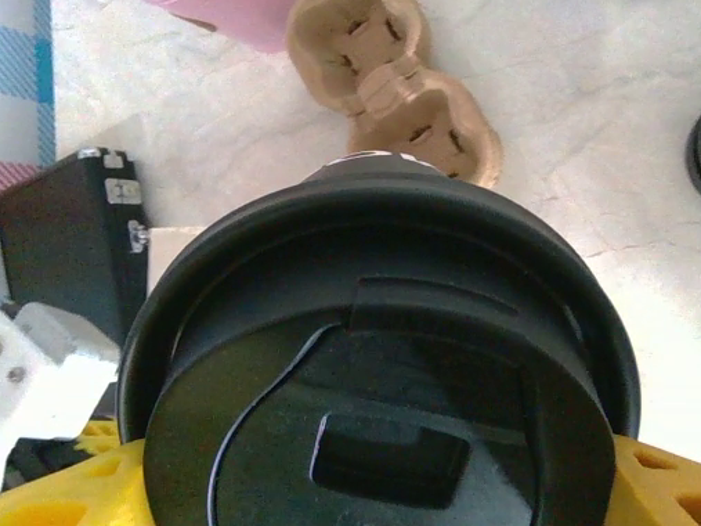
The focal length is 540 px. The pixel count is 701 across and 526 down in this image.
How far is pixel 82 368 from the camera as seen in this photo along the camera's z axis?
0.212 metres

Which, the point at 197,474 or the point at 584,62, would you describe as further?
the point at 584,62

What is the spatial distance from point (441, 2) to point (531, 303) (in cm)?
45.0

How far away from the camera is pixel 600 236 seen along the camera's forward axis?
407mm

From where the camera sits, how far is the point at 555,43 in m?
0.416

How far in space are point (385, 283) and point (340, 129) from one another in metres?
0.461

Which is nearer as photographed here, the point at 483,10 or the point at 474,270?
the point at 474,270

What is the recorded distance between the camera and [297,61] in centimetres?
44.5

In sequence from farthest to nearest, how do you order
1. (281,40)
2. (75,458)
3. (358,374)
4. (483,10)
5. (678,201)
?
(281,40), (483,10), (678,201), (75,458), (358,374)

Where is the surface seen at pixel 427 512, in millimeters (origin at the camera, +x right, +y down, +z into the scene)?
(11, 35, 76)

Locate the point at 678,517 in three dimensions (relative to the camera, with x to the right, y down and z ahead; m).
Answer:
(0.039, 0.030, 0.063)

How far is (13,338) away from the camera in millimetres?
203

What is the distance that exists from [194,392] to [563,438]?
49 millimetres

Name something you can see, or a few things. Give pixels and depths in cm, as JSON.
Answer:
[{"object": "takeout coffee", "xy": [383, 417], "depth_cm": 7.2}]

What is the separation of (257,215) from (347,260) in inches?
0.60

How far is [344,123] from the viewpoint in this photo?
20.07 inches

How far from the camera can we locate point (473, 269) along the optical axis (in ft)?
0.244

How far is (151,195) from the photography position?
2.095 ft
